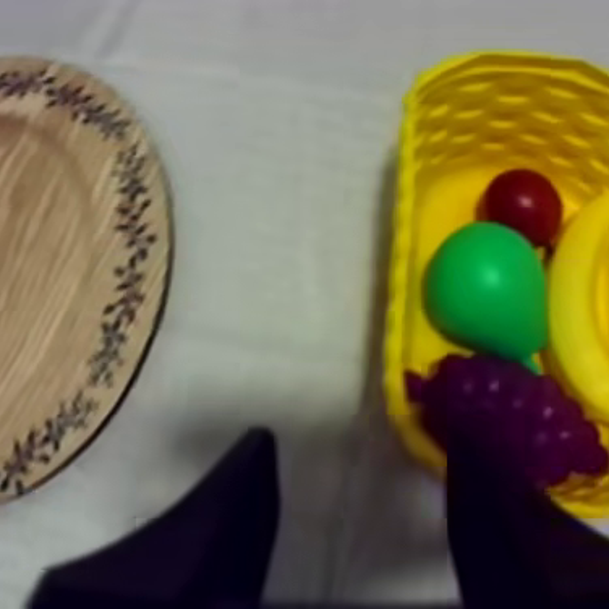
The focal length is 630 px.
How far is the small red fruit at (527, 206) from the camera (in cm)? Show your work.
Actual size ≈ 4.6 cm
Edges: (488, 185), (561, 224)
Size in the image = √((561 − 488)² + (224 − 185)²) = 83 px
Depth = focal length × actual size ÷ size in the image = 630 × 4.6 ÷ 83 = 34.9 cm
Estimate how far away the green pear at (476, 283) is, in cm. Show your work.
Actual size ≈ 6.5 cm
Edges: (426, 267), (547, 306)
Size in the image = √((547 − 426)² + (306 − 267)²) = 127 px
Depth = focal length × actual size ÷ size in the image = 630 × 6.5 ÷ 127 = 32.2 cm
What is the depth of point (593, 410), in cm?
31.6
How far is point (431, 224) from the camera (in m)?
0.365
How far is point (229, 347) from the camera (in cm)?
33.3
